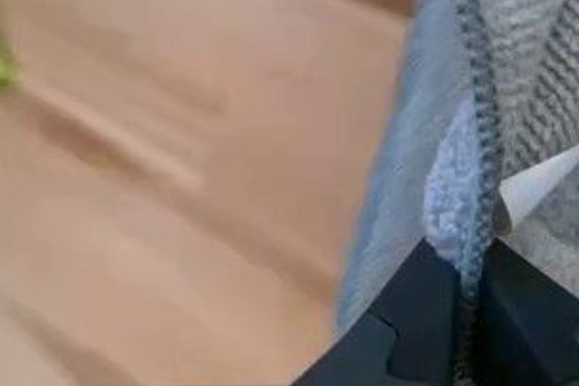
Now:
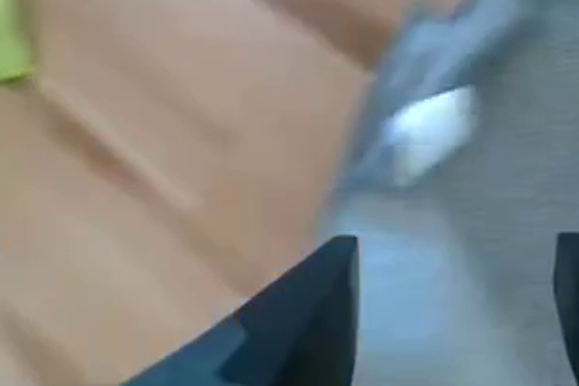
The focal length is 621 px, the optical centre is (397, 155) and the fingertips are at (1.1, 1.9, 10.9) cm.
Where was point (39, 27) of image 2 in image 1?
[4, 24]
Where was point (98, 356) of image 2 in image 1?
[139, 354]
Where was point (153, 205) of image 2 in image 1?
[159, 189]
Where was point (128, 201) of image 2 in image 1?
[133, 190]
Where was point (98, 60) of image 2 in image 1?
[70, 46]
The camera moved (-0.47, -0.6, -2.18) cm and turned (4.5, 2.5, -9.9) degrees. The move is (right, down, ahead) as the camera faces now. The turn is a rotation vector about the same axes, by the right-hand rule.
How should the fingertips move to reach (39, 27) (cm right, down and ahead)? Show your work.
Match in image 1: (4, 24)
Lens distortion: small
Corrected for the turn = (4, 24) rotated by (-4.5, -2.5, 9.9) degrees = (-3, 3)
Disparity in x = -3 - 39 = -42 px
Pixels from centre = -3 - 397 = -400 px
Depth = (focal length * move right - pixels from centre * move ahead) / disparity = (621 * (-0.47) - (-400) * (-2.18)) / (-42) = (-291.87 - 872) / (-42) = -1163.87 / (-42) = 27.7 cm
Right of the camera ≈ -16.2 cm
Down from the camera ≈ -5.7 cm
Offset = (right, down, depth) - fingertips = (-16.2, -5.7, 27.7) - (1.1, 1.9, 10.9) = (-17.3, -7.6, 16.8) cm
If I closed now, would that point be between the fingertips? no
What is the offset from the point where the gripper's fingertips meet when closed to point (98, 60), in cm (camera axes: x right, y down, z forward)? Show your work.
Match in image 1: (70, 46)
Lens distortion: small
Corrected for the turn = (70, 46) rotated by (-4.5, -2.5, 9.9) degrees = (60, 36)
Disparity in x = 60 - 98 = -38 px
Pixels from centre = 60 - 397 = -337 px
Depth = (focal length * move right - pixels from centre * move ahead) / disparity = (621 * (-0.47) - (-337) * (-2.18)) / (-38) = (-291.87 - 734.66) / (-38) = -1026.53 / (-38) = 27.0 cm
Right of the camera ≈ -13.2 cm
Down from the camera ≈ -4.2 cm
Offset = (right, down, depth) - fingertips = (-13.2, -4.2, 27.0) - (1.1, 1.9, 10.9) = (-14.3, -6.1, 16.1) cm
If I closed now, would that point be between the fingertips? no
